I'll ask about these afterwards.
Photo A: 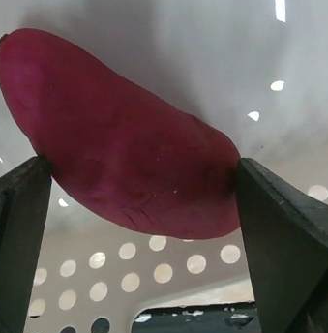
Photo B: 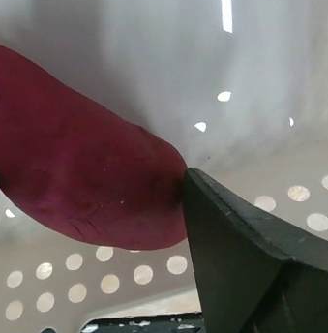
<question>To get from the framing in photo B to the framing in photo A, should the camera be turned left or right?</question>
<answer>left</answer>
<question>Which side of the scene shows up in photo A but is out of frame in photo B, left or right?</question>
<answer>left</answer>
